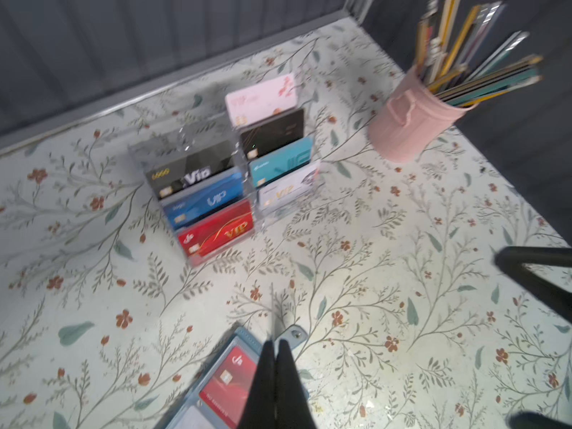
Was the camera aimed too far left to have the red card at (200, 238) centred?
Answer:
No.
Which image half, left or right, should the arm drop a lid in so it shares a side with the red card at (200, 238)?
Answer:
Left.
